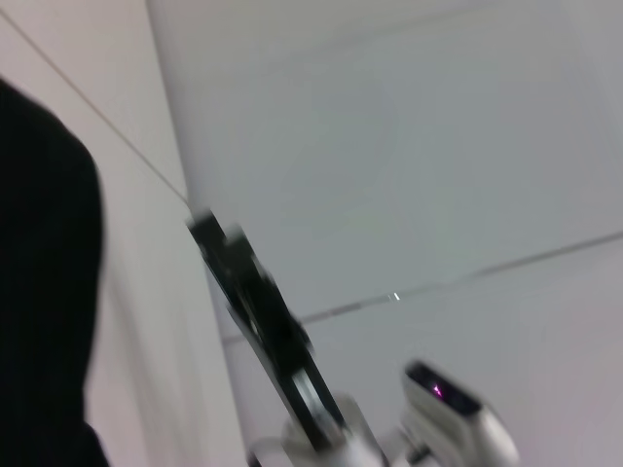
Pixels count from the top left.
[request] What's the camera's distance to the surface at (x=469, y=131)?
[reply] 75.0 cm
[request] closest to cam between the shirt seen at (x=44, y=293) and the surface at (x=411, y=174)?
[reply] the shirt seen at (x=44, y=293)
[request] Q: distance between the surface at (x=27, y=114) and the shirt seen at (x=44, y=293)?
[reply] 11.6 cm
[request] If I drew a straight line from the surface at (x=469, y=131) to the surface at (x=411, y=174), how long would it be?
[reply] 9.1 cm
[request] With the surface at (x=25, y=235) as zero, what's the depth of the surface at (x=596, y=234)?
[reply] 39.2 cm
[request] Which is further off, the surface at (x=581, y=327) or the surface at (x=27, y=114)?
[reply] the surface at (x=581, y=327)
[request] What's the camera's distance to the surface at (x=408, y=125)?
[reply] 75.9 cm
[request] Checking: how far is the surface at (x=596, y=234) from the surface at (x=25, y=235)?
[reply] 63.5 cm
